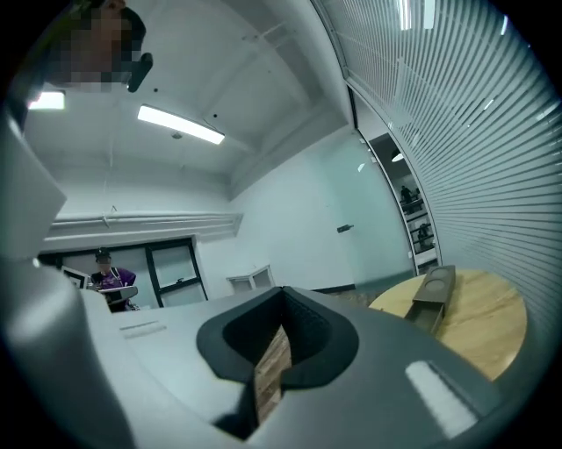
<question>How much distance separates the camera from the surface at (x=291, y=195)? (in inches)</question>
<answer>88.6 inches.</answer>
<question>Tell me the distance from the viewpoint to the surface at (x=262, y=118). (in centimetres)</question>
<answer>218.1 centimetres.</answer>
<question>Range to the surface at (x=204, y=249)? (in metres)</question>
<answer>2.408 metres.</answer>
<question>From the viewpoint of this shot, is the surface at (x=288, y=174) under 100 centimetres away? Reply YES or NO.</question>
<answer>NO.</answer>
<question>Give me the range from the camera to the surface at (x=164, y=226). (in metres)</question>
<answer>1.836 metres.</answer>
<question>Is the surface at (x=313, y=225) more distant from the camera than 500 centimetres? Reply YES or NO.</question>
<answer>NO.</answer>
